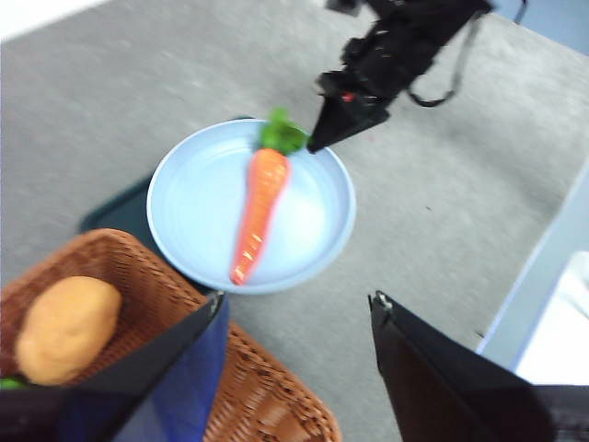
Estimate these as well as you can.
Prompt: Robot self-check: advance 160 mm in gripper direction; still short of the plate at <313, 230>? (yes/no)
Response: Yes.

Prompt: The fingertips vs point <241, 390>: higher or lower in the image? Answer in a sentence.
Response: The fingertips are higher in the image.

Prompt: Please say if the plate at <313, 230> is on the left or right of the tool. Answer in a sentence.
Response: To grasp the plate at <313, 230>, the jaws have to slide right.

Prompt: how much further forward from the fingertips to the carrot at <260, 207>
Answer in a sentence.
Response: The gripper's remaining advance to be level with the carrot at <260, 207> is 12.3 in.

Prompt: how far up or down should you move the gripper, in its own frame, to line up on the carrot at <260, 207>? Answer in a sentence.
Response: In the end effector's frame, the vertical correction needed to align with the carrot at <260, 207> is 2.8 in down.

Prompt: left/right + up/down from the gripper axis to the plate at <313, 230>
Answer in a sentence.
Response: The alignment correction needed for the plate at <313, 230> in the end effector's frame is 0.5 in right and 4.1 in down.

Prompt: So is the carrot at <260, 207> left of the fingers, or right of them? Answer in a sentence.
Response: From the hand's current position, the carrot at <260, 207> is to the left.

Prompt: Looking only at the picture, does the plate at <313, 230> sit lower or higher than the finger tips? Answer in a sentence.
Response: The plate at <313, 230> is higher in the picture.

